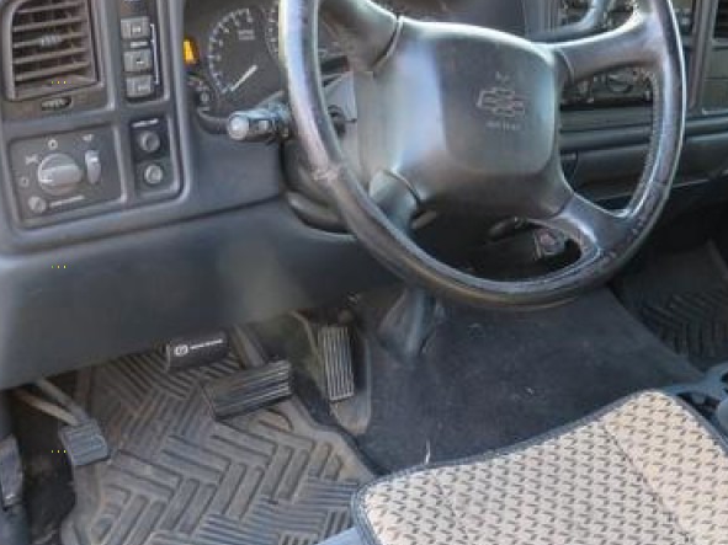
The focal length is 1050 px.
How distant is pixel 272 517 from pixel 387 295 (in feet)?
1.52

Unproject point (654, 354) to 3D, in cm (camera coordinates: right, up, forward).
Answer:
(61, -17, 217)

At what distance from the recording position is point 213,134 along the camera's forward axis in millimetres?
1376

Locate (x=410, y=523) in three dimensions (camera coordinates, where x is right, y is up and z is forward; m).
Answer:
(0.05, -0.25, 1.02)

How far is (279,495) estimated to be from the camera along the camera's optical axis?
178cm

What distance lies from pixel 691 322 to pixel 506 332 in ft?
2.01

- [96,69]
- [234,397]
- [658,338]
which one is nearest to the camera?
[96,69]

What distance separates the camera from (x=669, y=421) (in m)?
1.14

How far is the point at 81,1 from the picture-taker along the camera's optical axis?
3.97 ft

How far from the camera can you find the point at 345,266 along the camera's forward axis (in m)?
1.63

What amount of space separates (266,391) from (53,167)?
2.48 ft

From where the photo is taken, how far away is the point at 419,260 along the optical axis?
3.61ft

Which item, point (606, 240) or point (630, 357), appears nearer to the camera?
point (606, 240)

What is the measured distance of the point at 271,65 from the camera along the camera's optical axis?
57.2 inches

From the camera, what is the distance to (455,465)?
1.11 metres

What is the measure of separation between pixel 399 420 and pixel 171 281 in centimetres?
62

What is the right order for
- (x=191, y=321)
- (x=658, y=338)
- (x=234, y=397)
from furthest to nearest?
1. (x=658, y=338)
2. (x=234, y=397)
3. (x=191, y=321)

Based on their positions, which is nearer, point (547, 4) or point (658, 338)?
point (547, 4)

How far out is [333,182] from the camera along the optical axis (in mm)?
1056

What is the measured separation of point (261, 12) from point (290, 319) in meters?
0.70

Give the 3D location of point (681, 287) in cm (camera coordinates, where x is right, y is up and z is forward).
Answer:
(78, -4, 252)

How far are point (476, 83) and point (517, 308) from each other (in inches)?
10.3

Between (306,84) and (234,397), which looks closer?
(306,84)
